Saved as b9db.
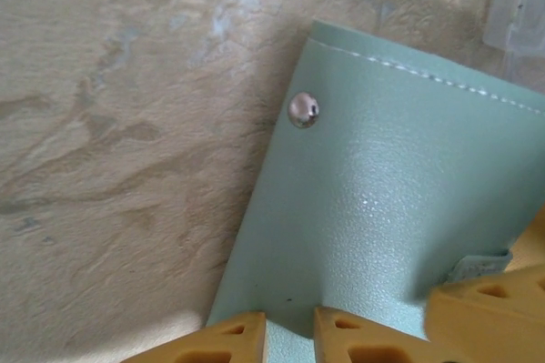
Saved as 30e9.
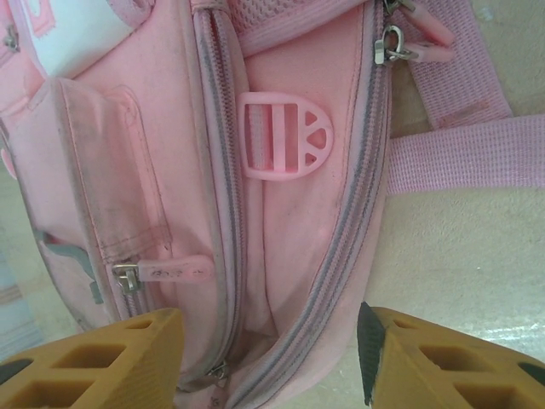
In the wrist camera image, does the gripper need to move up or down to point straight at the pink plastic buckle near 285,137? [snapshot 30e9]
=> up
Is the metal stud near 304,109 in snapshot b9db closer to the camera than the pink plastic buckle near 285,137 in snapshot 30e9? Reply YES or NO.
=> YES
